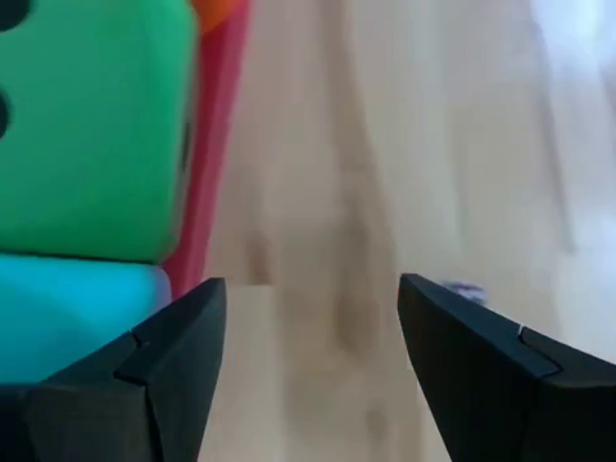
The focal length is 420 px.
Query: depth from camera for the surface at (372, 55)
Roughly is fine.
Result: 196 mm
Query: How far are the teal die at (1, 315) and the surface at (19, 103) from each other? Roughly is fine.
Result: 43 mm
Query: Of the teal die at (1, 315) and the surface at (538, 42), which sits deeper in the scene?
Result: the surface at (538, 42)
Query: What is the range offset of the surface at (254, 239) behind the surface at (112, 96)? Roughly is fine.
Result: 87 mm
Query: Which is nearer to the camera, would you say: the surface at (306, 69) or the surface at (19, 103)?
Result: the surface at (19, 103)
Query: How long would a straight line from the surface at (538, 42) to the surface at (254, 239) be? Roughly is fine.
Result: 174 mm
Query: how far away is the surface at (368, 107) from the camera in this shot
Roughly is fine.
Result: 192 mm
